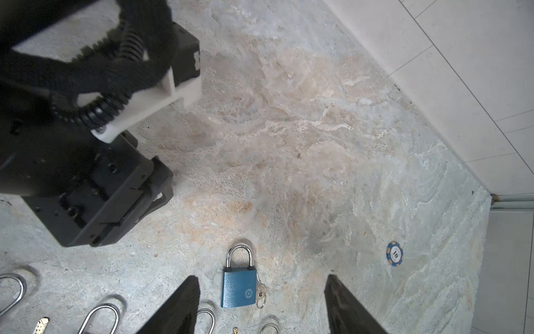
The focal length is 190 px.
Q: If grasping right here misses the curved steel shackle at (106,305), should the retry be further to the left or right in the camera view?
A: Left.
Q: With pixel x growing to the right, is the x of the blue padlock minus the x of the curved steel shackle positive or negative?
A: Positive.
